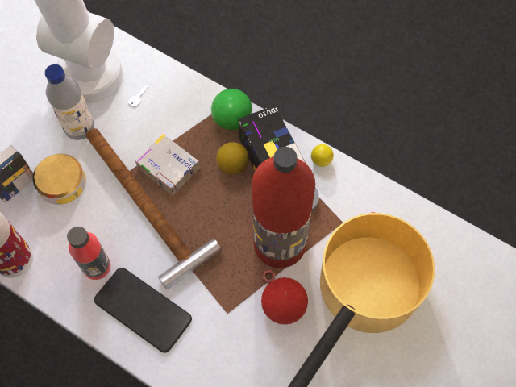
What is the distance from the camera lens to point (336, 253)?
118.5cm

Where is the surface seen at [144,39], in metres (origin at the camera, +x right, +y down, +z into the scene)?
(-0.381, -0.520, 2.396)

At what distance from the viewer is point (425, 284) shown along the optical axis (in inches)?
43.92

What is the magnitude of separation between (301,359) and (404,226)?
26.4 centimetres

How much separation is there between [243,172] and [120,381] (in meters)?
0.928

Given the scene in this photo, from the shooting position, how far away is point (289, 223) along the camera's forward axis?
1005 millimetres

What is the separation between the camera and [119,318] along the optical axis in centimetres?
113.6

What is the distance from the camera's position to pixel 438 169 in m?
2.184

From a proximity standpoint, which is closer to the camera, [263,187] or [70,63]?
[263,187]

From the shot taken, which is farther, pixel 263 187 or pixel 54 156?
pixel 54 156

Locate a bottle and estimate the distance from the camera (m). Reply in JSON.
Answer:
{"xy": [282, 208], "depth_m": 0.962}

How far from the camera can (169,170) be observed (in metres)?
1.223

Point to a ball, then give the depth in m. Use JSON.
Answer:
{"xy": [322, 155], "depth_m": 1.225}

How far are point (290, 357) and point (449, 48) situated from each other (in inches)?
61.92

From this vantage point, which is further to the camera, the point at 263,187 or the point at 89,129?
the point at 89,129

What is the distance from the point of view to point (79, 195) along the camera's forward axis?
1231 mm

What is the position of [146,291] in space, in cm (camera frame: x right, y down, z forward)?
(-18.1, 15.9, 115.4)

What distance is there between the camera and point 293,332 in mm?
1133

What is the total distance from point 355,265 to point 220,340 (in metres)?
0.253
